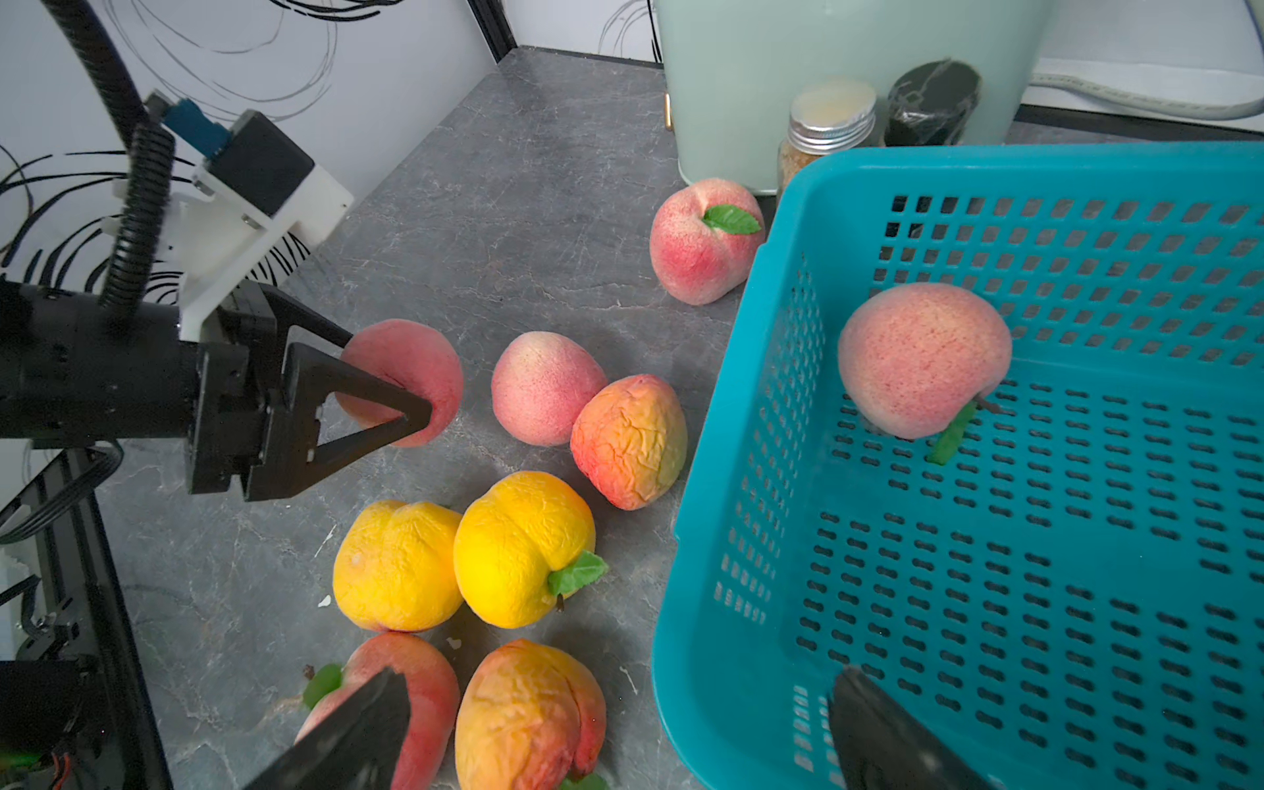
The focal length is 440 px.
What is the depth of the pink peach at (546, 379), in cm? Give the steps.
Actual span: about 6.8 cm
Edges: (510, 433), (573, 341)
Span in the image = sqrt((573 - 510)^2 + (433 - 341)^2) = 112 px
Distance = focal length * actual span / span in the image = 440 * 6.8 / 112 = 26.7 cm
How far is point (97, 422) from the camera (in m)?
0.17
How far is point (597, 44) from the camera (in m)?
0.57
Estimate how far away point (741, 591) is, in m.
0.19
